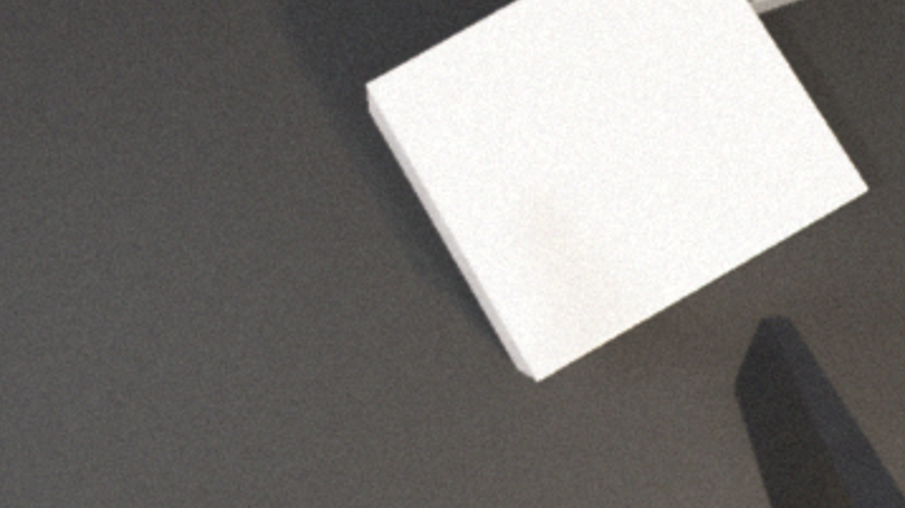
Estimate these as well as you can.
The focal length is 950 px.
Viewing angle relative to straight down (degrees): 5°
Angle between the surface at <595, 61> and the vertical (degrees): 90°
